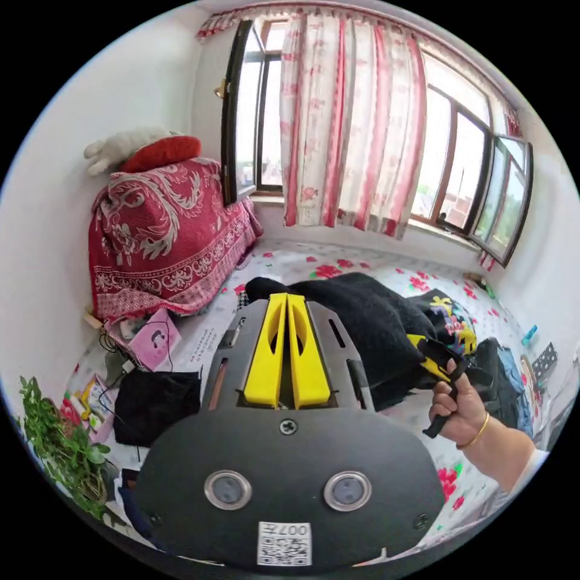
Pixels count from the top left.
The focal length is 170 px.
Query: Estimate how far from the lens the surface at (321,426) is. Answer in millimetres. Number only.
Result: 47
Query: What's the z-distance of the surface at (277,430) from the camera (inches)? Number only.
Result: 1.8
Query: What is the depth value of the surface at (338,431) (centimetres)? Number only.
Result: 4.5
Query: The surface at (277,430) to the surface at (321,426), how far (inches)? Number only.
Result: 0.6
